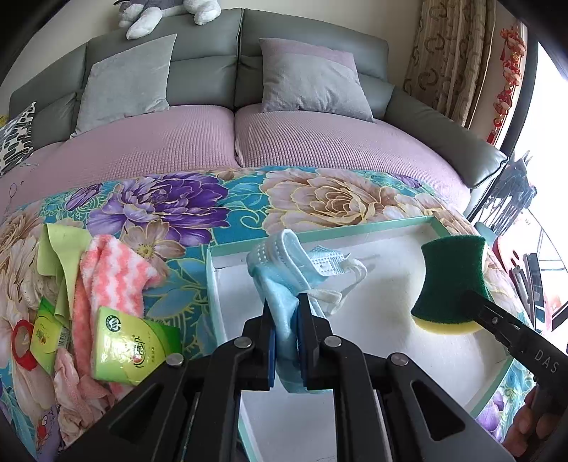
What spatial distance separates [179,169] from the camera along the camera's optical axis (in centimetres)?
32.2

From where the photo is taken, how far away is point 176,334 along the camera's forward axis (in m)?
0.133

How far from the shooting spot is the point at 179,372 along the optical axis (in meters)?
0.060

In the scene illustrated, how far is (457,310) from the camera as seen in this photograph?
128mm

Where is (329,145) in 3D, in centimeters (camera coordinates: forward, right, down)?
(43.7, 10.3, -21.8)

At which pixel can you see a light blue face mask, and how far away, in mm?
[284,281], 110 mm

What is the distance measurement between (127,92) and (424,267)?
0.902 metres

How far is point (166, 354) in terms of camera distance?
11.7 centimetres

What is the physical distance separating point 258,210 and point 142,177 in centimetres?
20.8

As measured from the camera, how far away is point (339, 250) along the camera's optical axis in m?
0.221

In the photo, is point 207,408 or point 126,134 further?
point 126,134

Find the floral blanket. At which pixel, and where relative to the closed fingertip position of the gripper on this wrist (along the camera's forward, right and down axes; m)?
[212,206], offset (0.118, -0.084, -0.080)

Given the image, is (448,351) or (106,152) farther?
(106,152)

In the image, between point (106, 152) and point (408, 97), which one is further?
point (408, 97)

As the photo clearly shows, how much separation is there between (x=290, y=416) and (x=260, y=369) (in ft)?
0.300

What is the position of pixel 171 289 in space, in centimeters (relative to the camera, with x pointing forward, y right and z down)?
(17.3, -9.9, 4.0)

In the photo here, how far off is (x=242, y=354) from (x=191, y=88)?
2.912 feet

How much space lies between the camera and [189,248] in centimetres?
20.5

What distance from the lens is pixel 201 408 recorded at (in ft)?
0.149

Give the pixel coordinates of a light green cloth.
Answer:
(61, 256)

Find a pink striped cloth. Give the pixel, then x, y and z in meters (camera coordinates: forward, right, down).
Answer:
(110, 273), at (0.123, -0.127, 0.021)

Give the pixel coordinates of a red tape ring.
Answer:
(22, 343)
